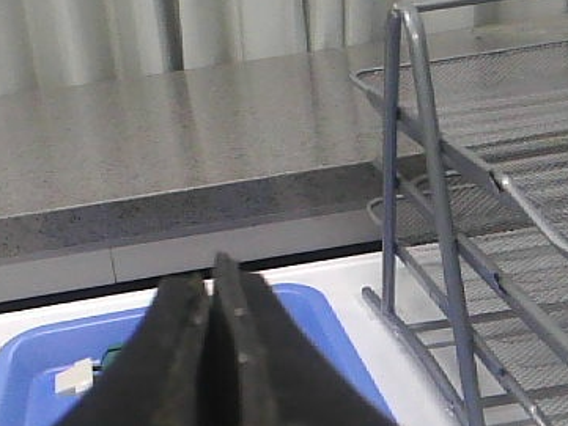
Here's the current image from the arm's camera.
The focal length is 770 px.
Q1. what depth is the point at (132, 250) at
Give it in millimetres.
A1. About 734 mm.

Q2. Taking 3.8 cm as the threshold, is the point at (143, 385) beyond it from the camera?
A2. Yes.

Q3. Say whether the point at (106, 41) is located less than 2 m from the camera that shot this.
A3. Yes.

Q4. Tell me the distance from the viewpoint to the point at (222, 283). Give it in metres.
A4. About 0.115 m.

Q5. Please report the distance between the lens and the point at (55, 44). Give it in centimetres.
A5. About 124.2 cm.

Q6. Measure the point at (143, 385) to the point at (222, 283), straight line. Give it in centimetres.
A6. About 3.1 cm.

